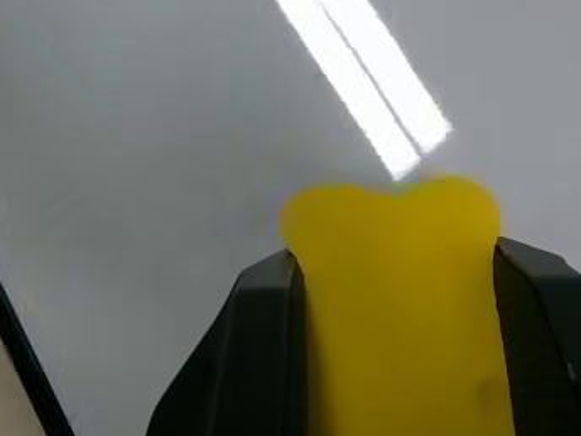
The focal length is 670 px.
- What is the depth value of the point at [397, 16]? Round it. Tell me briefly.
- 5 inches, roughly.
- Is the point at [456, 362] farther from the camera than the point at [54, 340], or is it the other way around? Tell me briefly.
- Farther: the point at [54, 340]
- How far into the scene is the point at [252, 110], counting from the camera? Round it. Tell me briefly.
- About 5 inches from the camera.
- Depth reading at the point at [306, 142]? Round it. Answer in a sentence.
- It's 5 inches away.
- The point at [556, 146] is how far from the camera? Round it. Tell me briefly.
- 5 inches, roughly.
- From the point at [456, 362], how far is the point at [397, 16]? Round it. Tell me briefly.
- roughly 3 inches
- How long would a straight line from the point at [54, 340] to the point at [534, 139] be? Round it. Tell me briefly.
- Best guess: 4 inches.
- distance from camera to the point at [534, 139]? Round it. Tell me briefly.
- Roughly 5 inches.
